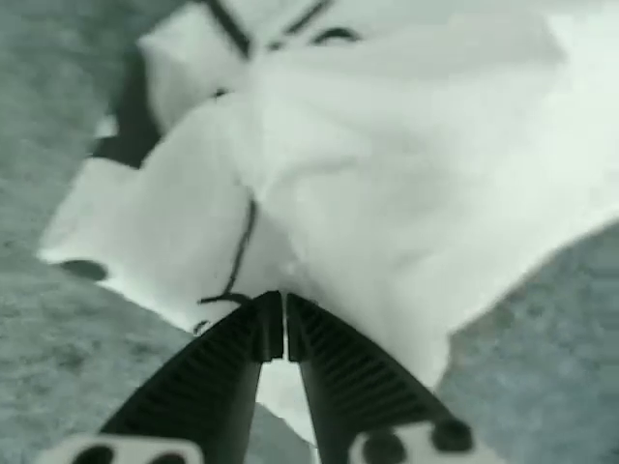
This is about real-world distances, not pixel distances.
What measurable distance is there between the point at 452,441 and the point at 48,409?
0.168m

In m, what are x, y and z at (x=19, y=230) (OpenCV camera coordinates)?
(-0.093, -0.001, 0.141)

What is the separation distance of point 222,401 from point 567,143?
0.120 m

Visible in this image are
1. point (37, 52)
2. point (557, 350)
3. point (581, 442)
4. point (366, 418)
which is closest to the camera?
point (366, 418)

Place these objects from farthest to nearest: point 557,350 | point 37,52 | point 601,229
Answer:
point 557,350 → point 601,229 → point 37,52

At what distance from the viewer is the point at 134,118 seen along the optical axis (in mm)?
131

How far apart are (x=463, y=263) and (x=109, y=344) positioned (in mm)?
133

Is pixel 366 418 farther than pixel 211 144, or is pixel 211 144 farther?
pixel 211 144

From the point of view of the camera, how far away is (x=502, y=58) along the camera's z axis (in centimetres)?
11.7

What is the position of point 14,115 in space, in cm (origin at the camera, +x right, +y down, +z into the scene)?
(-8.4, -3.4, 12.5)

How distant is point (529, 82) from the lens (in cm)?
12.0

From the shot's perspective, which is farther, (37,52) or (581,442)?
(581,442)

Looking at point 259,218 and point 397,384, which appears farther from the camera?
point 259,218

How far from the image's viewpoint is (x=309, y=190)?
144 millimetres

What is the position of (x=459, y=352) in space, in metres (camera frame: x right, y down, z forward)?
(0.059, 0.046, 0.170)

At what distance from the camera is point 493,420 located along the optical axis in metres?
0.189

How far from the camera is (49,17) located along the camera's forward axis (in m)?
0.114

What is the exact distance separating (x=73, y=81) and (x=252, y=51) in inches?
1.98

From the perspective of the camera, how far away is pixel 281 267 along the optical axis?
154 mm

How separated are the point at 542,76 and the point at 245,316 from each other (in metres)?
0.109

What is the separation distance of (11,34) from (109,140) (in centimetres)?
3.6

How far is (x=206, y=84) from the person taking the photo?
131 millimetres

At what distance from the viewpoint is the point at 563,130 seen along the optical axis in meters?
0.127
